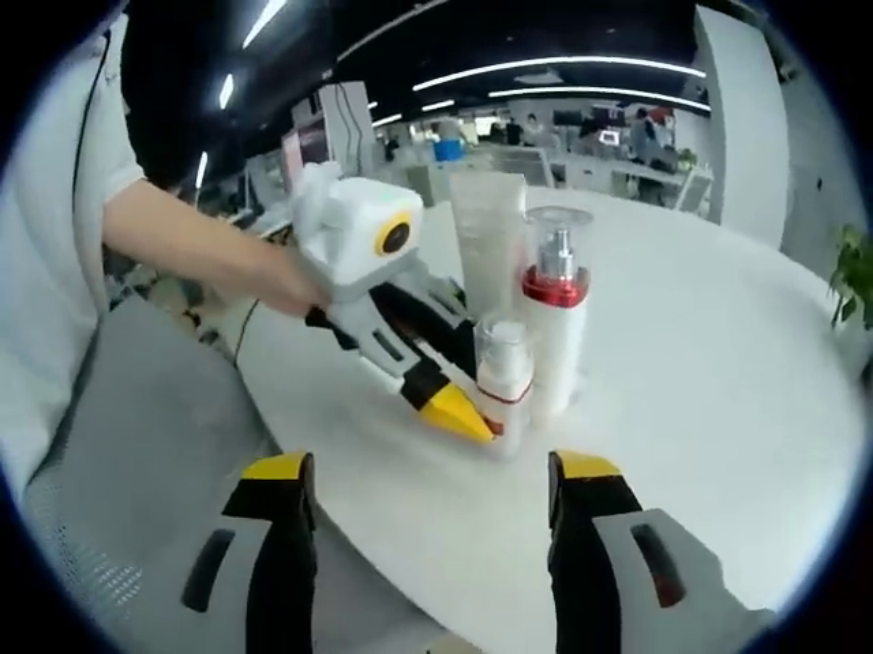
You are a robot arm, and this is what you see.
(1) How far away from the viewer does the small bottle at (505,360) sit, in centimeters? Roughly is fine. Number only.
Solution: 14
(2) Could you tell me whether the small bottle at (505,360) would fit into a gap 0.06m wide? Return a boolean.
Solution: true
